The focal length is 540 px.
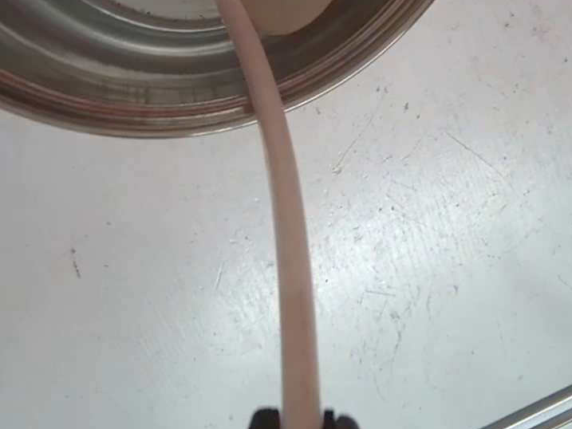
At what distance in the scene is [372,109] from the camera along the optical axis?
1.043 feet

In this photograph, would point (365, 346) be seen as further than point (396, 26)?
Yes

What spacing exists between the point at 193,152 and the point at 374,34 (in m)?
0.150

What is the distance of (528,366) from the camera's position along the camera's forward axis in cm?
38.2

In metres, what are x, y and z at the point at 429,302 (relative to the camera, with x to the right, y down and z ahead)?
(0.096, 0.053, 0.361)

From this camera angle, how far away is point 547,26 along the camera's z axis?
312 millimetres

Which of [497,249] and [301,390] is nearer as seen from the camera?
[301,390]

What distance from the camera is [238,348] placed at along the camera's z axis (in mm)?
357

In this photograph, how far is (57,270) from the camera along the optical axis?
0.330 m

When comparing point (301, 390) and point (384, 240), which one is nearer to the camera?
point (301, 390)

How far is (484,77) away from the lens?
318 millimetres

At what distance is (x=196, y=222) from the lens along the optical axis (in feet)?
1.080

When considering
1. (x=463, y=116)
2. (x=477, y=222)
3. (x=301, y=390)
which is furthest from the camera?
(x=477, y=222)

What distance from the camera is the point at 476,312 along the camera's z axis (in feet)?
1.203

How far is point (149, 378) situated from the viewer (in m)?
0.357

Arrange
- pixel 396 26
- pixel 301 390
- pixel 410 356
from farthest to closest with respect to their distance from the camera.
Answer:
1. pixel 410 356
2. pixel 396 26
3. pixel 301 390

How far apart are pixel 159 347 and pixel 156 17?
18.9cm

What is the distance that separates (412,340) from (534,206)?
116mm

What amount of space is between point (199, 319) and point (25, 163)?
0.442ft

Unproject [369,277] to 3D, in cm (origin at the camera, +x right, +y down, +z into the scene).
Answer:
(5.5, 3.6, 35.1)

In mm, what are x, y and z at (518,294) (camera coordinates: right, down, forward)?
(159, 49, 365)

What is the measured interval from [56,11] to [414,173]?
217mm

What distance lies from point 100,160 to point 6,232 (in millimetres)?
67
